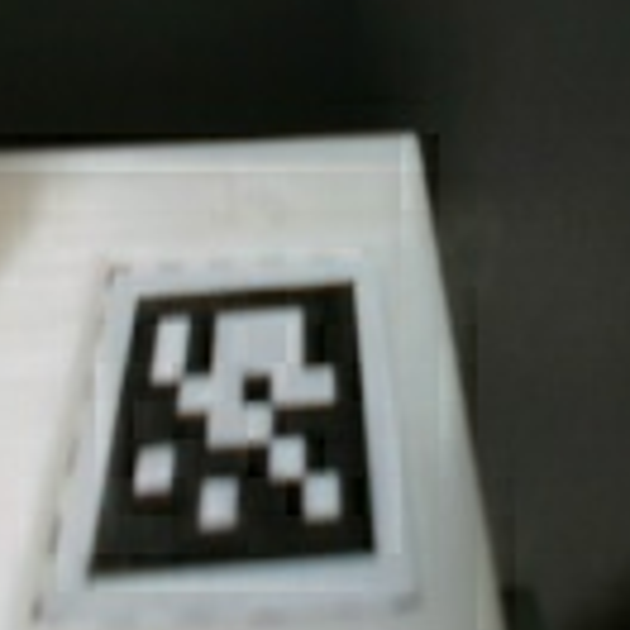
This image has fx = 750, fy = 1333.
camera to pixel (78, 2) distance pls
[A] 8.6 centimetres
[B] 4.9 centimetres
A
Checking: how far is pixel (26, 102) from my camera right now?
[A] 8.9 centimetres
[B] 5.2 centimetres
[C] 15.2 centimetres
A
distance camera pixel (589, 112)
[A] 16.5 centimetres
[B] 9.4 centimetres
B
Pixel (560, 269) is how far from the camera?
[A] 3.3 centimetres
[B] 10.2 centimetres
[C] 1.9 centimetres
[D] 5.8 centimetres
B
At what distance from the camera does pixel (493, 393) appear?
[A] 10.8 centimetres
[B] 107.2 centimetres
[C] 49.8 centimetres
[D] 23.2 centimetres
A
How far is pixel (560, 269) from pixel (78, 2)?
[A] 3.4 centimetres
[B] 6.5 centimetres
B
